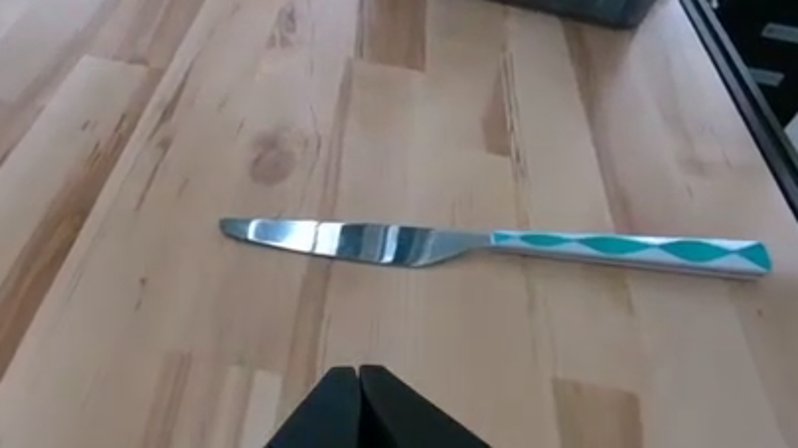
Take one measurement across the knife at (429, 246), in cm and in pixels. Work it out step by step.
Real span ≈ 22.6 cm
Endpoints: (233, 237), (772, 262)
Span in the image = √((772 - 233)² + (262 - 237)²) = 540 px
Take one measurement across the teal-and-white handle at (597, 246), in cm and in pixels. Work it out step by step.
Real span ≈ 11.9 cm
Endpoints: (490, 238), (770, 261)
Span in the image = √((770 - 490)² + (261 - 238)²) = 281 px
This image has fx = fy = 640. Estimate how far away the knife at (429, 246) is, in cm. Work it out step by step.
Distance from the camera = focal length · real span / span in the image = 640 · 22.6 / 540 = 26.8 cm
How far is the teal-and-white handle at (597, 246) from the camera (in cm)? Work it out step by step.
Distance from the camera = focal length · real span / span in the image = 640 · 11.9 / 281 = 27.1 cm
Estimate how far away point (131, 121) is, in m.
0.295
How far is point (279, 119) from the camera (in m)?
0.309
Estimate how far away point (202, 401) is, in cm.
20.6
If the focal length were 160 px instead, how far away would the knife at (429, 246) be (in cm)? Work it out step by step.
Distance from the camera = focal length · real span / span in the image = 160 · 22.6 / 540 = 6.7 cm
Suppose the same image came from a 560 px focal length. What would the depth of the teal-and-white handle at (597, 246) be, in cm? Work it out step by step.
Distance from the camera = focal length · real span / span in the image = 560 · 11.9 / 281 = 23.7 cm
